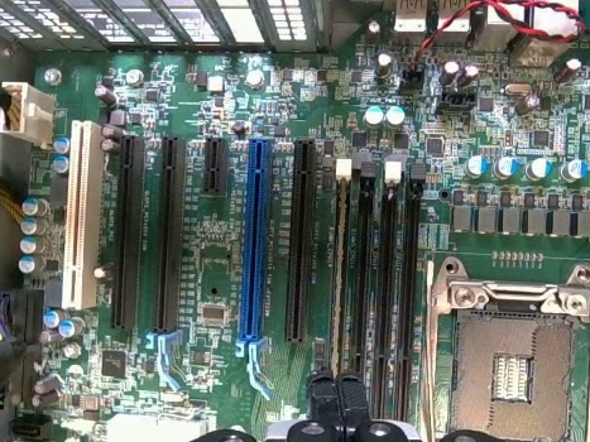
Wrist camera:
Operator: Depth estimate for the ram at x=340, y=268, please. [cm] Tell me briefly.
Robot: Maybe 22.2 centimetres.
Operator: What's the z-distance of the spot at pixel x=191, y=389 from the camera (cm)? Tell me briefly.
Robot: I'd say 22.8 centimetres.
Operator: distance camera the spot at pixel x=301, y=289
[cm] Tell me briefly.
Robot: It's roughly 22.1 centimetres from the lens.
